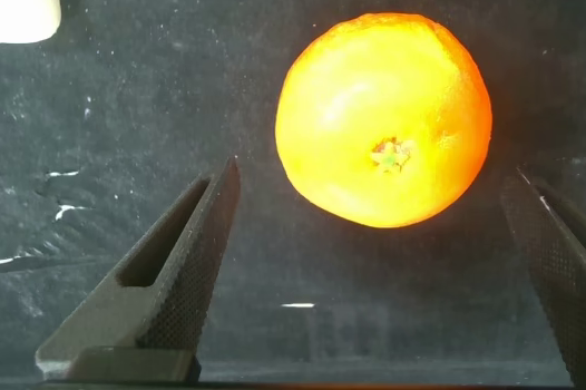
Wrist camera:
I'm about to grab the orange. How wide is it in inches? Leave out the unit.
2.7
